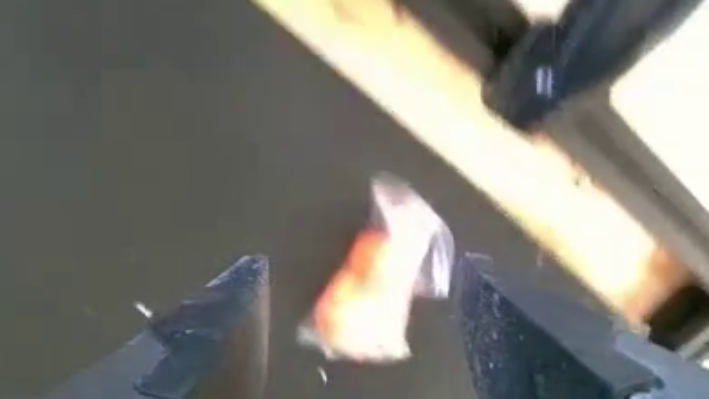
Quick one: depth of the pinkish candy at pixel (379, 287)?
A: 411 millimetres
B: 187 millimetres
B

which is deeper the spot at pixel (174, 283) or the spot at pixel (539, 60)
A: the spot at pixel (174, 283)
B: the spot at pixel (539, 60)
A

What's the front-to-back distance from the spot at pixel (256, 332) to the spot at pixel (62, 19), relative to the camera?
A: 93 millimetres
B: 43 millimetres
B

Distance of the spot at pixel (131, 80) from the lens?
A: 145 millimetres
B: 222 millimetres
A

